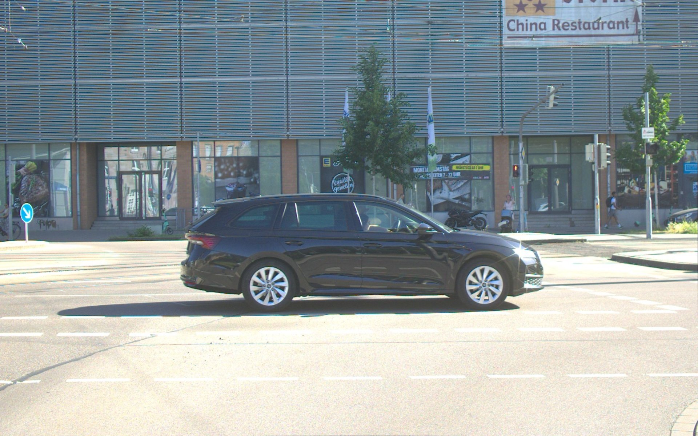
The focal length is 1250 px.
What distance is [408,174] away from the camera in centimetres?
5492

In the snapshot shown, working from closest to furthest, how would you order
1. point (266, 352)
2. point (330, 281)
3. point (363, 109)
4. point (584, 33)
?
point (266, 352) → point (330, 281) → point (363, 109) → point (584, 33)

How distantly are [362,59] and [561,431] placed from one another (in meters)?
55.0

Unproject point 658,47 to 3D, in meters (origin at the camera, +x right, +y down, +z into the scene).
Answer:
(15.47, -8.19, 61.88)

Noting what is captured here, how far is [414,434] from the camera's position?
8.04m

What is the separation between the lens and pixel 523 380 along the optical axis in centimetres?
1036

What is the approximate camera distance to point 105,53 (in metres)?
62.9

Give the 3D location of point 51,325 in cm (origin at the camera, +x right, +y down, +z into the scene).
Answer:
(-330, 124, 1392)

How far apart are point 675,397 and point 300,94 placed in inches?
2119

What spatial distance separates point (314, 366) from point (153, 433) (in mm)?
3359

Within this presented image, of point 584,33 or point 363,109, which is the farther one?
point 584,33

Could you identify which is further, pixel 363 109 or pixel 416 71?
pixel 416 71

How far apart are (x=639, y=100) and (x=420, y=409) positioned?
182ft

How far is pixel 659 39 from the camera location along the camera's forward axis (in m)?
61.9

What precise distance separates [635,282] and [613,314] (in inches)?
198

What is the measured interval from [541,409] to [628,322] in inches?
228

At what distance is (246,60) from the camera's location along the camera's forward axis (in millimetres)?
62758

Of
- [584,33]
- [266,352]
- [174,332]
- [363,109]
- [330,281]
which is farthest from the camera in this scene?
[584,33]

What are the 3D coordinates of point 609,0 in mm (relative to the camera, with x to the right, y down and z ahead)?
(13026, -10494, 61858)

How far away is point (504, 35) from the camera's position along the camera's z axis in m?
62.2

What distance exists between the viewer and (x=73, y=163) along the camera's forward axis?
63.9 metres

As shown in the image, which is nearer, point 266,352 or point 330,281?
point 266,352

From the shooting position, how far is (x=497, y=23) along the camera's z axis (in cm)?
6232
